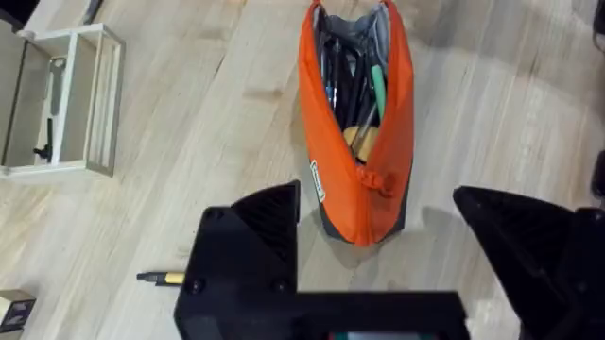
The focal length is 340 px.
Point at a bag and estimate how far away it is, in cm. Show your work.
Location: (362, 185)
Edge pixels: (304, 122), (412, 122)
Size in pixels = 412 - 304 = 108 px
Actual size ≈ 9.1 cm
Distance = focal length × actual size / size in pixels = 340 × 9.1 / 108 = 28.6 cm
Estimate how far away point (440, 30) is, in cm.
38.5
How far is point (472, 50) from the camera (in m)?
0.37
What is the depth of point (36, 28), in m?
0.49
